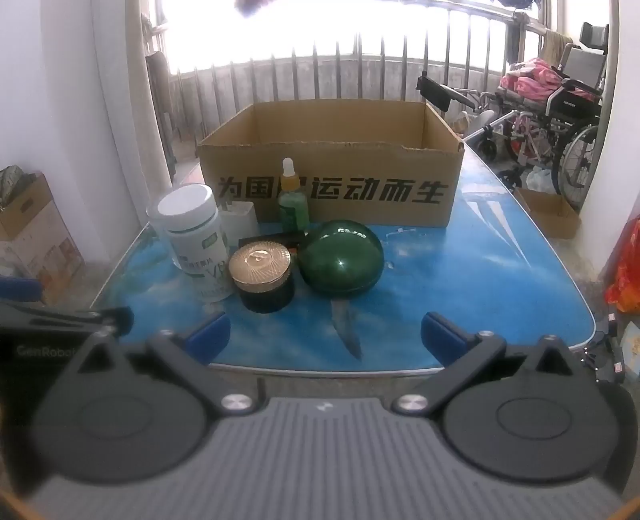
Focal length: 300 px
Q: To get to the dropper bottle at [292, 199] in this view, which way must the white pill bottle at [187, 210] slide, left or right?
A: right
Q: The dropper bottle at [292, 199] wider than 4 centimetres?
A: no
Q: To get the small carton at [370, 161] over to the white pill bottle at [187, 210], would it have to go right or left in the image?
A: left
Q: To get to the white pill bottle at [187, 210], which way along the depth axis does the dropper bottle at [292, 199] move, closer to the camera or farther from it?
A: closer
